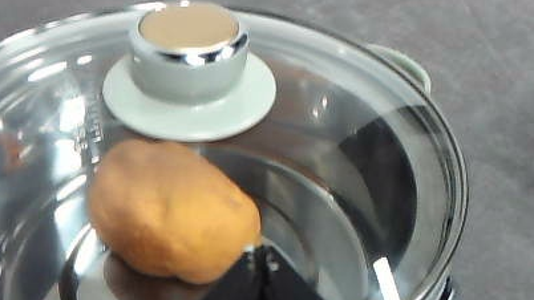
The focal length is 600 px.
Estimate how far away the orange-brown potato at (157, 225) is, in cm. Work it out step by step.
Actual size ~ 6.4 cm
Opposite edges: (125, 262), (212, 165)
Apparent size = sqrt((212 - 125)**2 + (262 - 165)**2) = 130 px
Depth = focal length * actual size / apparent size = 600 * 6.4 / 130 = 29.5 cm
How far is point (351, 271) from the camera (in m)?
0.321
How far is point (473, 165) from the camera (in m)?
0.467
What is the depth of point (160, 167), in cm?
30.4
